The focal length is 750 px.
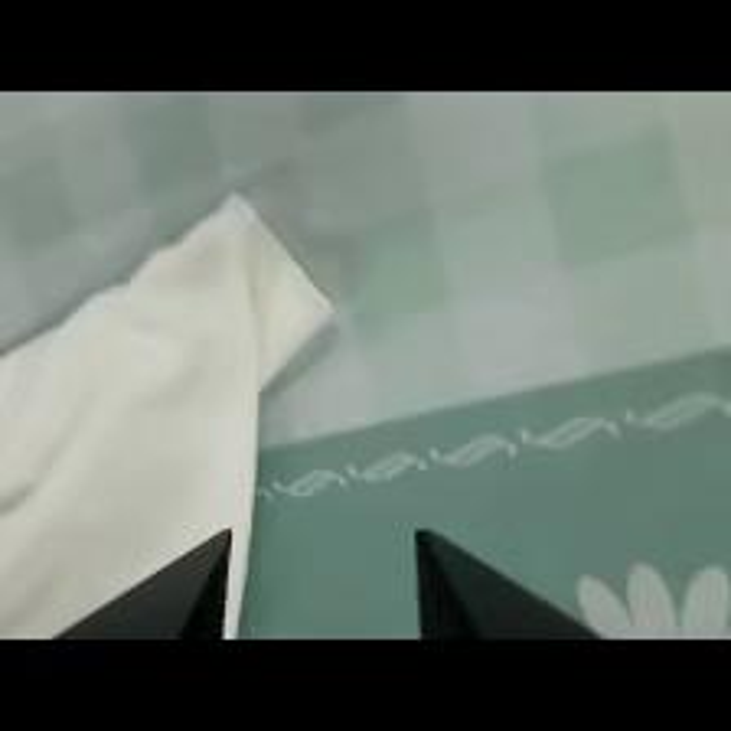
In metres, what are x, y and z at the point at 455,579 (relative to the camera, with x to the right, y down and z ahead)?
(0.030, 0.037, 0.160)

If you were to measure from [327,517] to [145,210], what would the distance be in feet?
0.516

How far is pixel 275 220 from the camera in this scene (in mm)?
307

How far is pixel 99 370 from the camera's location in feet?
1.146

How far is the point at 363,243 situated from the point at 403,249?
16mm

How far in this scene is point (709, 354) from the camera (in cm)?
25.1

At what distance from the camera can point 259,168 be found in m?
0.306

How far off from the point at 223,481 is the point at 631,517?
0.554 ft

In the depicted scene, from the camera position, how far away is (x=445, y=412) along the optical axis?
29.1 cm

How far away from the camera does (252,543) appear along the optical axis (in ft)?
1.108

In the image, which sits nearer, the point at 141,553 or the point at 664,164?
the point at 664,164

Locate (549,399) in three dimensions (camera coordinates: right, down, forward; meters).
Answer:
(0.085, -0.002, 0.275)

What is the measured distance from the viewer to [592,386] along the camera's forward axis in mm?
268

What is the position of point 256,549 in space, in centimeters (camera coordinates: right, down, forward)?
(-2.8, 6.5, 33.8)

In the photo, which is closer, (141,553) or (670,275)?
(670,275)

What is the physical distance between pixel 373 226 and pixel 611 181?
8.7 cm

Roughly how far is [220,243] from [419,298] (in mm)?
90

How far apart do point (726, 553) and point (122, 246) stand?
27.3cm

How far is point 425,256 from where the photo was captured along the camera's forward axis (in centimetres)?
28.5

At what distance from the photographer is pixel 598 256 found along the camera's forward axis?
0.855ft
